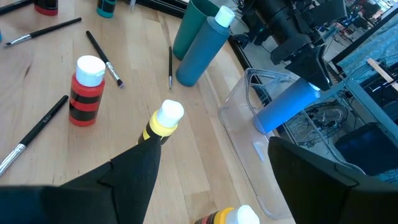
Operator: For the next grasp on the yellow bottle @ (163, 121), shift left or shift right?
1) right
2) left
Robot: 2) left
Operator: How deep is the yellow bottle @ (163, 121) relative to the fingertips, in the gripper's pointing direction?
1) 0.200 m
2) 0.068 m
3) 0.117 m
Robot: 3) 0.117 m
